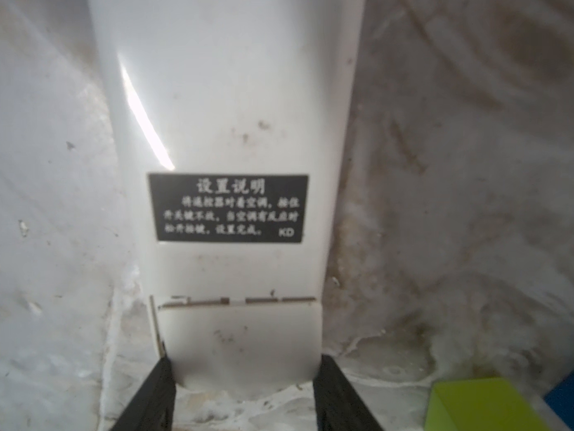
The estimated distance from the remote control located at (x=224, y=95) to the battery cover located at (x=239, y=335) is 6 cm.
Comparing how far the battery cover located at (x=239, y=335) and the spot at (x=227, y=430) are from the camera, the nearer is the battery cover located at (x=239, y=335).
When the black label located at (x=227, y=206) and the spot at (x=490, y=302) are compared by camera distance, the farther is the spot at (x=490, y=302).
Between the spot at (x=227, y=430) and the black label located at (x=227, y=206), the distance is 11 cm.
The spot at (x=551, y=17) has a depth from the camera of 8 cm.
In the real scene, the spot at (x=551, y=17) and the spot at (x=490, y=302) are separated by 8 cm, point to point.
